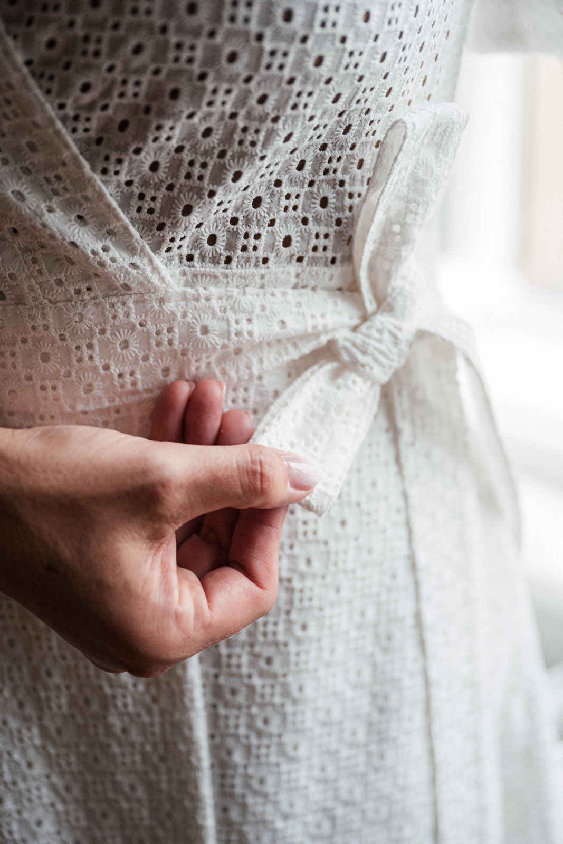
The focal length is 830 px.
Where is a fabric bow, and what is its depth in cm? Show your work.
Pixel: (385, 296)
Opposite edges: (304, 506), (449, 104)
Size in the image = √((449 − 304)² + (506 − 104)²) = 427 px
Actual size ≈ 15.5 cm
Distance from the camera = focal length × actual size ÷ size in the image = 830 × 15.5 ÷ 427 = 30.1 cm
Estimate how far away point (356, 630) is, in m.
0.32
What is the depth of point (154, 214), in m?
0.27
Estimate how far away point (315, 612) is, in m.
0.32
